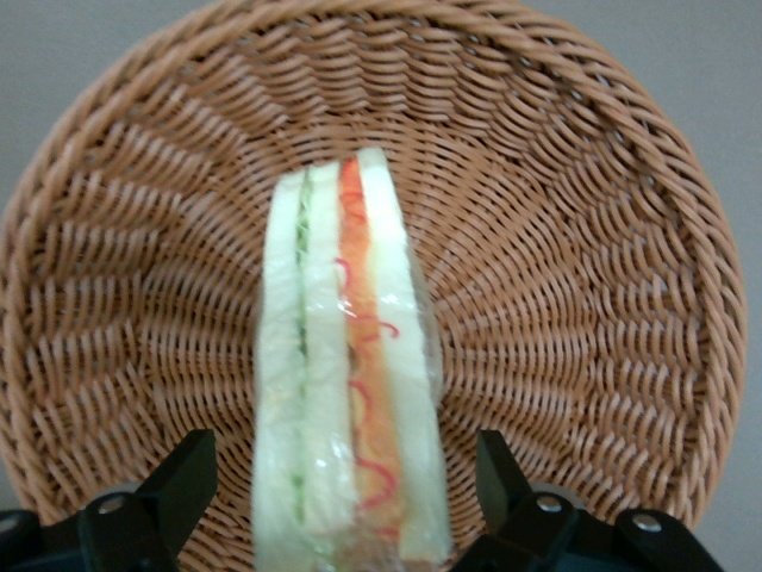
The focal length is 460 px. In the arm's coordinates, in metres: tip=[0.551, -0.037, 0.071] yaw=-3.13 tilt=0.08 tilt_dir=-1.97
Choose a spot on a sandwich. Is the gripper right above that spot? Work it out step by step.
Sandwich: pixel (345, 381)
Where the gripper would land: (350, 440)
Offset right in the picture ≈ 0.001 m
Offset up in the picture ≈ 0.031 m
Picture right, in the arm's axes = (cos(yaw), sin(yaw)) = (cos(-3.13), sin(-3.13)) = (-1.000, -0.012)
Picture up, in the arm's axes = (-sin(yaw), cos(yaw)) = (0.012, -1.000)
Move = offset right × picture right + offset up × picture up = 0.001 × (-1.000, -0.012) + 0.031 × (0.012, -1.000) = (-0.001, -0.031) m
New position = tip + move = (0.551, -0.037) + (-0.001, -0.031) = (0.550, -0.068) m
Length of the move = √((-0.001)² + (-0.031)²) = 0.031 m
Lined up (within 0.02 m)? 0.031 ≥ 0.02, so no
